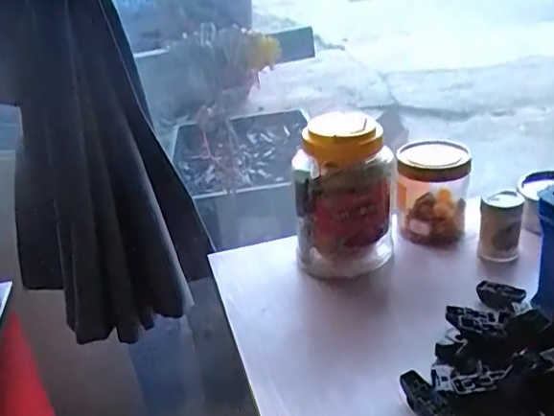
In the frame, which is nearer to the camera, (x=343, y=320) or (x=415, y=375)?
(x=415, y=375)

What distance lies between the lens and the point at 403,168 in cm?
68.6

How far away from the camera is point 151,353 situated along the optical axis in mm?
1092

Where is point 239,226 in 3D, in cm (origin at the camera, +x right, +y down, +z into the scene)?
(-8.7, 4.3, 128.6)

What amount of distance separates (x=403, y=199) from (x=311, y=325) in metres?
0.206

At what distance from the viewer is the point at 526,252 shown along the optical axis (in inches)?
24.90

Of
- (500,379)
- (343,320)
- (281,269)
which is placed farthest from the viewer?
(281,269)

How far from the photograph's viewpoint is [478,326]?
49.4 cm

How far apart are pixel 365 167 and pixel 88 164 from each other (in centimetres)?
30.0

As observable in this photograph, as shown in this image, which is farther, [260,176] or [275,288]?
[260,176]

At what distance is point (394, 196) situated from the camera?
0.673m

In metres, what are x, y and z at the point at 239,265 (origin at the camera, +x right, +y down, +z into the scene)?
(-0.045, 0.068, 0.660)

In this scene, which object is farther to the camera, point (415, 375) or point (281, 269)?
point (281, 269)

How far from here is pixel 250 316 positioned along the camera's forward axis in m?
0.569

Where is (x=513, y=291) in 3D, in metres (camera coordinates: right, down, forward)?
(0.236, 0.084, 0.558)

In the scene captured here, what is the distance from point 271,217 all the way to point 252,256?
59.0cm

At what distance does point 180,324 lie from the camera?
3.451ft

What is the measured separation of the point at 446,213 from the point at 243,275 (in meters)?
0.257

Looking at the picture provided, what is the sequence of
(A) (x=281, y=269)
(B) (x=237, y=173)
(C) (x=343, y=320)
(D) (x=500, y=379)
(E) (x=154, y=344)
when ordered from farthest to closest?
(B) (x=237, y=173) > (E) (x=154, y=344) > (A) (x=281, y=269) > (C) (x=343, y=320) > (D) (x=500, y=379)

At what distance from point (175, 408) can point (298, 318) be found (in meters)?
0.709

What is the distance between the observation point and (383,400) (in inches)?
19.00

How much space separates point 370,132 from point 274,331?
230 millimetres

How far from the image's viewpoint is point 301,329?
58.1cm
